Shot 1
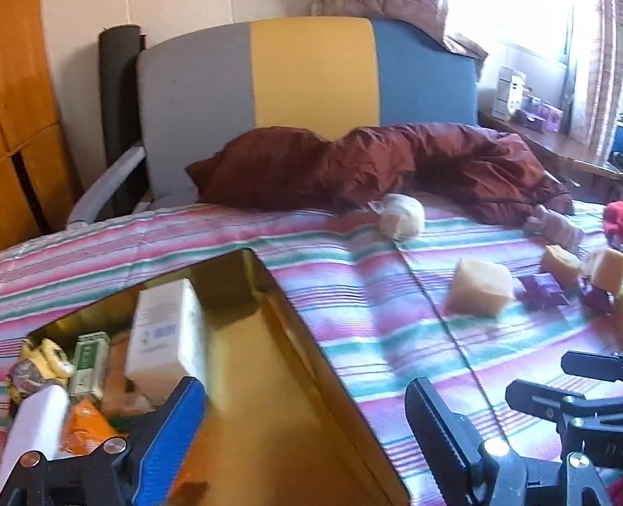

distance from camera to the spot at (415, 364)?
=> Approx. 0.257 m.
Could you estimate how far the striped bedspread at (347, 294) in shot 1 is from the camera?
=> Approx. 0.331 m.
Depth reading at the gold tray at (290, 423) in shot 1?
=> Approx. 0.220 m.
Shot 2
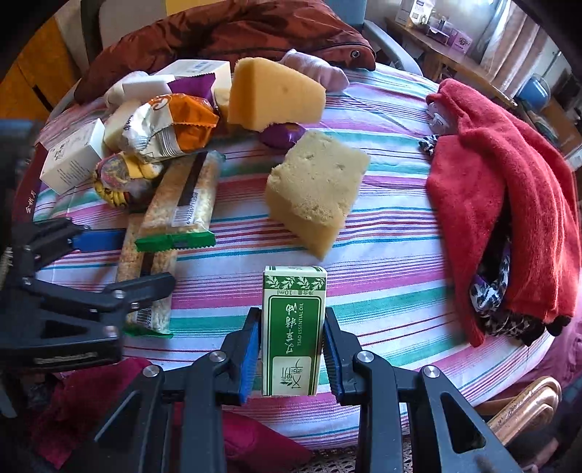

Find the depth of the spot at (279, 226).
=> Approx. 0.175 m.
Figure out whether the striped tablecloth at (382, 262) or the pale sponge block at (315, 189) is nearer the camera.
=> The pale sponge block.
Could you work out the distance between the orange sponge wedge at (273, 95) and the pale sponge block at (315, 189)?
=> Approx. 0.079 m.
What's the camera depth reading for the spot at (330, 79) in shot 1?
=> Approx. 0.866 m.
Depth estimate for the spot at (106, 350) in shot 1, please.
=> Approx. 0.249 m.
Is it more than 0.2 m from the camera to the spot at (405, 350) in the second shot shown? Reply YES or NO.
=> NO.
